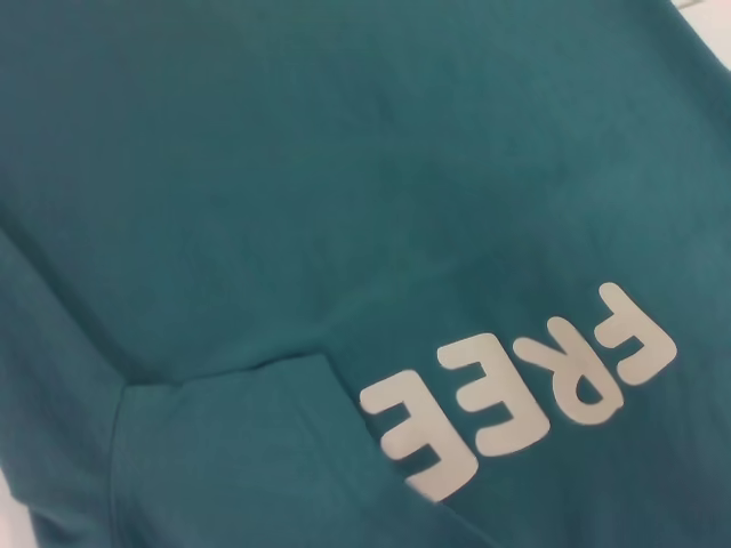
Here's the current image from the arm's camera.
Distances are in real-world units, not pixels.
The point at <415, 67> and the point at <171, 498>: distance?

around 0.267 meters

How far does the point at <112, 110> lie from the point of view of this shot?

around 0.366 meters

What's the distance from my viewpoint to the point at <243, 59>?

around 0.394 meters

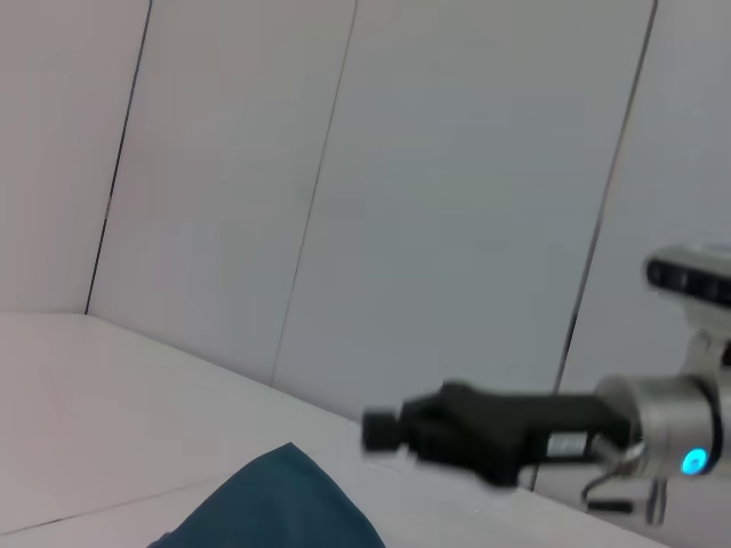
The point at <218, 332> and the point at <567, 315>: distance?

around 0.509 meters

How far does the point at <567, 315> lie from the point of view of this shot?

around 0.778 meters

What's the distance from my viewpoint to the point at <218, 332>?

around 1.032 meters

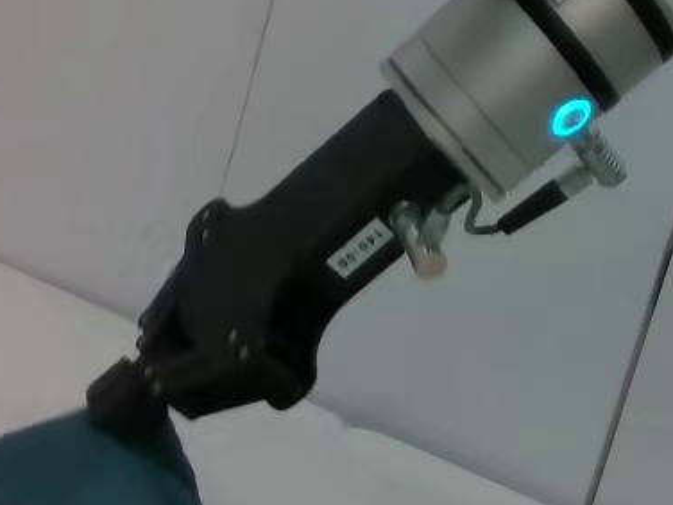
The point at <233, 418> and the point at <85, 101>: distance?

around 0.386 meters

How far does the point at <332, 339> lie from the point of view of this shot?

around 0.883 meters

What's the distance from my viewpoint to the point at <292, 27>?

around 0.911 meters

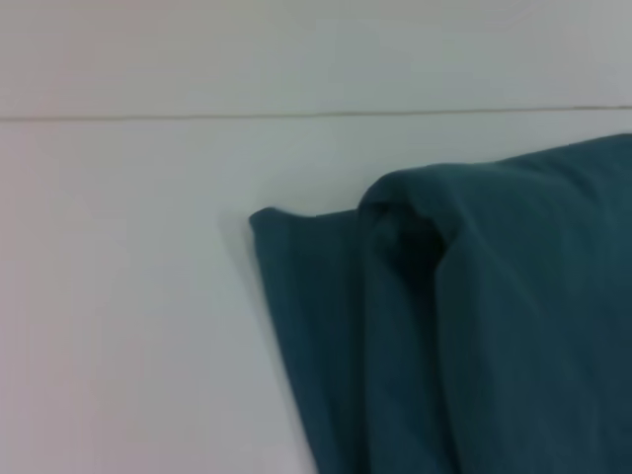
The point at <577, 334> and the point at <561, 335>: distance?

around 0.008 meters

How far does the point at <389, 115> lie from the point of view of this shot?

around 0.323 meters

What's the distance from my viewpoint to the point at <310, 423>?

around 0.217 meters

